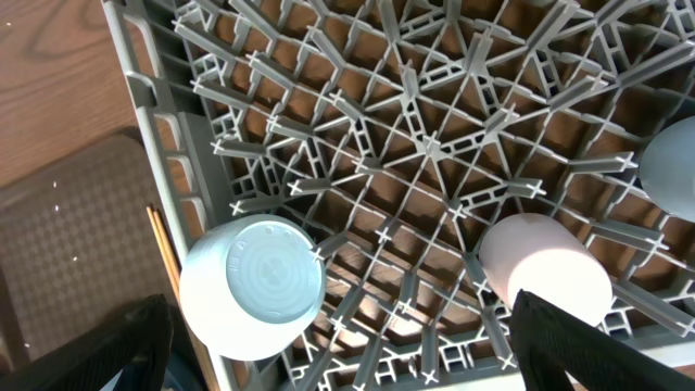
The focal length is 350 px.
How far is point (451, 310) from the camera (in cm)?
33.0
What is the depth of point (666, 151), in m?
0.23
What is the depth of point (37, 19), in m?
0.44
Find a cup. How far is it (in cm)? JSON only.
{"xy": [536, 261], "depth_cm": 21.4}
